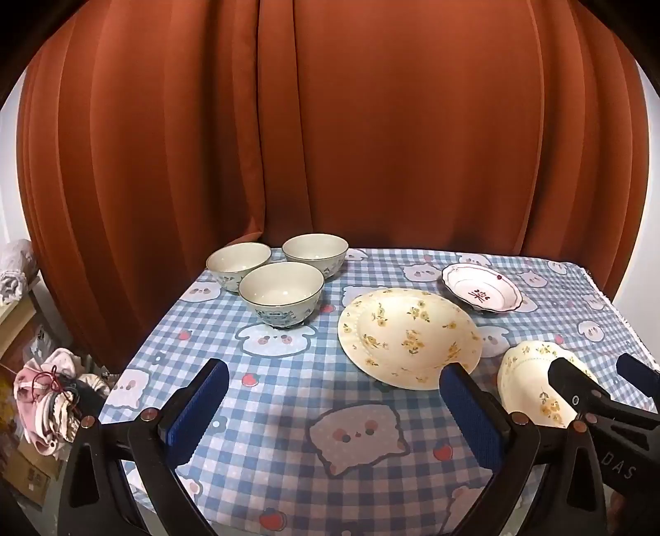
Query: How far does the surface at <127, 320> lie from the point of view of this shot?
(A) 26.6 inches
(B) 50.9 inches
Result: A
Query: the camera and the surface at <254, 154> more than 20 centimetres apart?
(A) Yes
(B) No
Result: A
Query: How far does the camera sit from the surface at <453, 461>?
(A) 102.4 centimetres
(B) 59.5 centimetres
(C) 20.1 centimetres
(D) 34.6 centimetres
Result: C
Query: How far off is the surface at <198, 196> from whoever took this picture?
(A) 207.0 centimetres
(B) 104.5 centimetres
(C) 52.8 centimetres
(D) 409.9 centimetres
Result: C
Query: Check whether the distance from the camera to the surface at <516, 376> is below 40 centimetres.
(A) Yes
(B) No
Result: A
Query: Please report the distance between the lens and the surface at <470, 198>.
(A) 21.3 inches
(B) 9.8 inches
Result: A
